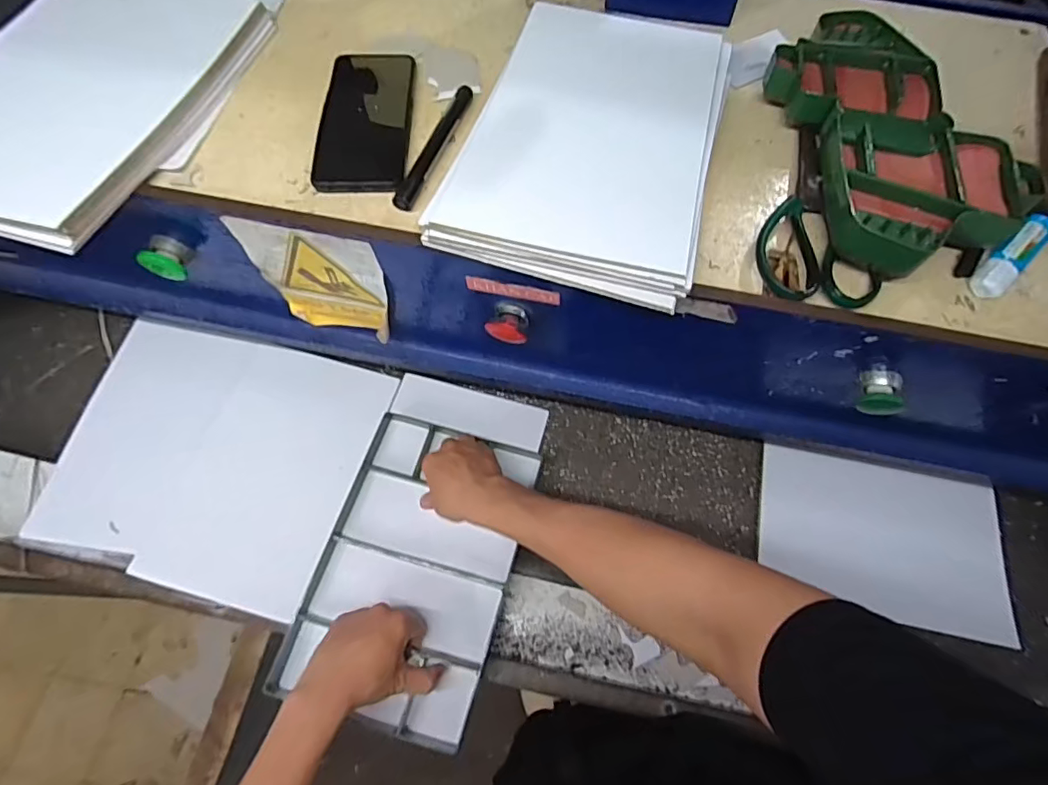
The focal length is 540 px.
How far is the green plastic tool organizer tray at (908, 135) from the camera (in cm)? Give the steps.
Edges: (776, 47), (978, 256)
Real size across the line of sight ≈ 25.6 cm
Size in pixels = √((978 − 776)² + (256 − 47)²) = 291 px
Distance from the camera = focal length × real size / size in pixels = 540 × 25.6 / 291 = 47.5 cm
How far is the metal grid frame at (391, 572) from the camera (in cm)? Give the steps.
Edges: (453, 432), (366, 723)
Real size across the line of sight ≈ 33.8 cm
Size in pixels = √((453 − 366)² + (723 − 432)²) = 304 px
Distance from the camera = focal length × real size / size in pixels = 540 × 33.8 / 304 = 60.0 cm
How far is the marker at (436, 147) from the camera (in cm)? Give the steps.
Edges: (466, 85), (398, 210)
Real size across the line of sight ≈ 12.3 cm
Size in pixels = √((466 − 398)² + (210 − 85)²) = 142 px
Distance from the camera = focal length × real size / size in pixels = 540 × 12.3 / 142 = 46.8 cm
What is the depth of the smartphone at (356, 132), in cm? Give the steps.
Edges: (373, 54), (355, 193)
Real size across the line of sight ≈ 12.5 cm
Size in pixels = √((373 − 355)² + (193 − 54)²) = 140 px
Distance from the camera = focal length × real size / size in pixels = 540 × 12.5 / 140 = 48.2 cm
